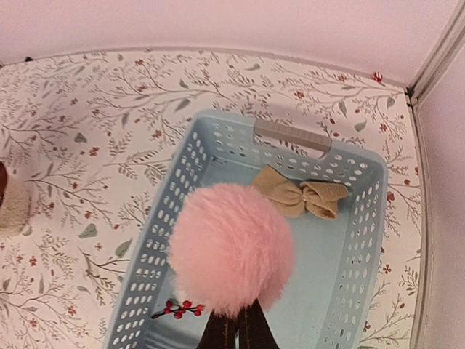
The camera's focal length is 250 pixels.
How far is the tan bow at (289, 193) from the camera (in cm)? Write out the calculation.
True size ≈ 10.5 cm
Endpoints: (251, 184), (337, 206)
Size in the image = √((337 − 251)² + (206 − 184)²) = 89 px
Depth = focal length × true size / size in the image = 250 × 10.5 / 89 = 29.5 cm
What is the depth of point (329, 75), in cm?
37.6
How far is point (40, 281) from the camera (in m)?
0.262
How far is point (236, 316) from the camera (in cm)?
7.0
